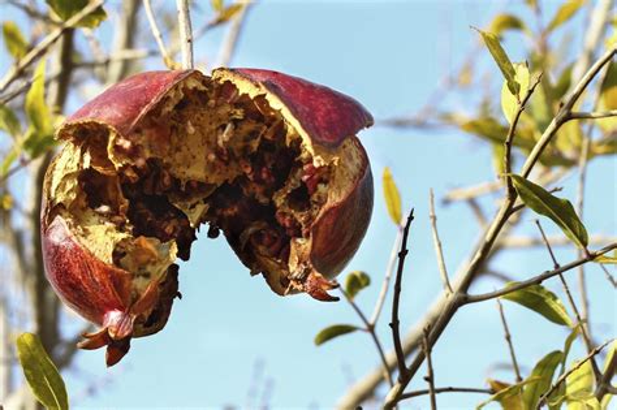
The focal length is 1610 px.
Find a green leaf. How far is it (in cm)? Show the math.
Position in the image: (552, 210)
Opposite edges: (512, 175), (587, 240)
Size in the image = √((587 − 512)² + (240 − 175)²) = 99 px
Physical size ≈ 2.7 cm
Distance from the camera = focal length × physical size ÷ size in the image = 1610 × 2.7 ÷ 99 = 43.9 cm
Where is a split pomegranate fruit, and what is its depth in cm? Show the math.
Position in the image: (193, 181)
Opposite edges: (44, 241), (370, 124)
Size in the image = √((370 − 44)² + (241 − 124)²) = 346 px
Physical size ≈ 10.3 cm
Distance from the camera = focal length × physical size ÷ size in the image = 1610 × 10.3 ÷ 346 = 47.9 cm
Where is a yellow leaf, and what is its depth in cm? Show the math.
Position in the image: (392, 197)
Opposite edges: (385, 167), (397, 224)
Size in the image = √((397 − 385)² + (224 − 167)²) = 58 px
Physical size ≈ 2.0 cm
Distance from the camera = focal length × physical size ÷ size in the image = 1610 × 2.0 ÷ 58 = 55.5 cm
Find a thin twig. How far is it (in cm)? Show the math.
Position in the image: (398, 297)
Opposite edges: (398, 378), (411, 208)
Size in the image = √((411 − 398)² + (378 − 208)²) = 170 px
Physical size ≈ 4.6 cm
Distance from the camera = focal length × physical size ÷ size in the image = 1610 × 4.6 ÷ 170 = 43.6 cm
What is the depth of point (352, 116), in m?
0.450
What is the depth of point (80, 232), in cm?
45.9
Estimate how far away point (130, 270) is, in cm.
46.8
